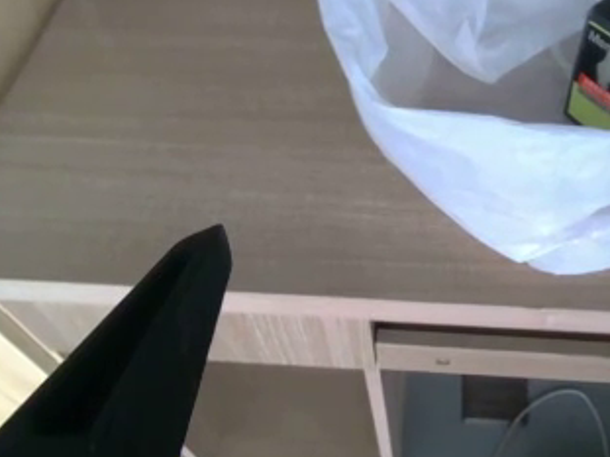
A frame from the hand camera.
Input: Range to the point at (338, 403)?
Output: About 0.977m.
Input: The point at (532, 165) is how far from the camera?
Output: The camera is 0.328m from the point at (532, 165).
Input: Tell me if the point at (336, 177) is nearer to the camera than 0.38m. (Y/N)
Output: N
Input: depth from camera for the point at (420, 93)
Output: It's 0.494m away.
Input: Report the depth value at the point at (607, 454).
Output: The depth is 0.957m.
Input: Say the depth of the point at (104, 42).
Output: I'd say 0.607m.
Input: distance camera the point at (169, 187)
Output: It's roughly 0.494m from the lens.
